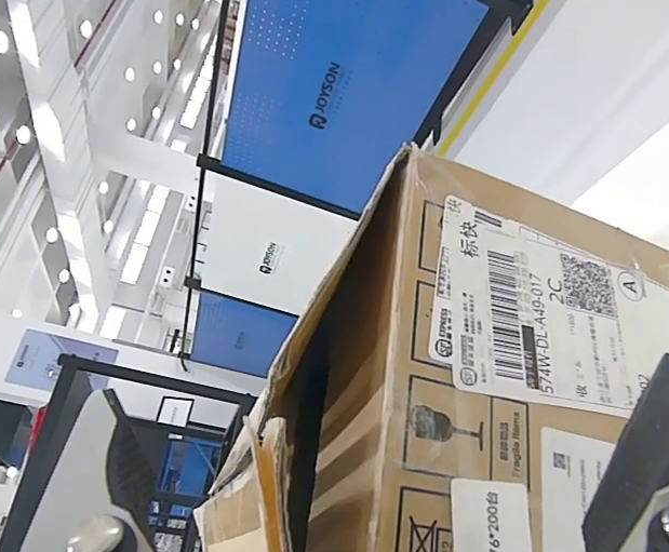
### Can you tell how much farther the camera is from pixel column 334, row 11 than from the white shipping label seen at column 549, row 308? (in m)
2.15 metres

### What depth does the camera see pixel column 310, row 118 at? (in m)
2.84 metres

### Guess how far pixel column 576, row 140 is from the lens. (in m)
1.53 metres

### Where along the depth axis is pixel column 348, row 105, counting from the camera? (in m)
2.75 metres

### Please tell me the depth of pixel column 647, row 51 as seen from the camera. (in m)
1.31 metres

